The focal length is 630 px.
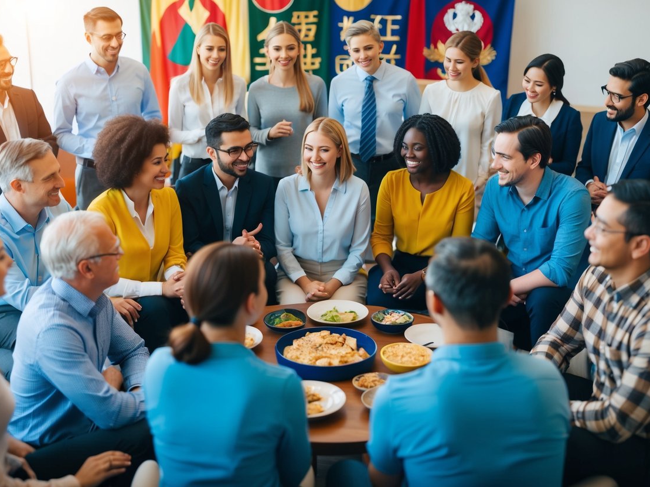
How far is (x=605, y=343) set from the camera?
2025 millimetres

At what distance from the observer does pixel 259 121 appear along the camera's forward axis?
166 inches

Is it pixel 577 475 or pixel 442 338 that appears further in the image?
pixel 442 338

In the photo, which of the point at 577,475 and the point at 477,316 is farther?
the point at 577,475

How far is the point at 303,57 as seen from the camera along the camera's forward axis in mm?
5324

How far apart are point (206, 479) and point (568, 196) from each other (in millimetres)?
2250

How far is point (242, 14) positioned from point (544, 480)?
15.3 ft

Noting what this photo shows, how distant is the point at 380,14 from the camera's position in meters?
5.28

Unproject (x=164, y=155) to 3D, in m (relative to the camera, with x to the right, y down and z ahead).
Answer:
(-0.78, -0.43, 3.07)

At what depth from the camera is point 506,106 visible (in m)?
4.19

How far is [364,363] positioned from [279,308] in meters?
0.73

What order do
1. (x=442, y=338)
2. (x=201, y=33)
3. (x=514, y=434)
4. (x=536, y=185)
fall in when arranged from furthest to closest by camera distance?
(x=201, y=33)
(x=536, y=185)
(x=442, y=338)
(x=514, y=434)

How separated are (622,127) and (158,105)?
2940mm

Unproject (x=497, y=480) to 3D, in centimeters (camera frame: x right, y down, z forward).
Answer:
(39, 53, 142)

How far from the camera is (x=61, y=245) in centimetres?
201

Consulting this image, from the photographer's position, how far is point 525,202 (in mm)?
3178

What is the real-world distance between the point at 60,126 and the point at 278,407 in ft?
10.2

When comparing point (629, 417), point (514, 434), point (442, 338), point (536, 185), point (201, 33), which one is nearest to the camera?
point (514, 434)

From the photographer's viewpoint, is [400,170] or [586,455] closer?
[586,455]

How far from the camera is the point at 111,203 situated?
298cm

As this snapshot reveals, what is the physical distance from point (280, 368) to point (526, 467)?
0.61 m

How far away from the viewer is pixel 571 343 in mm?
2309

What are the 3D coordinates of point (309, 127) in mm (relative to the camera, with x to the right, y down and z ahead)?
(-82, -626, 3404)
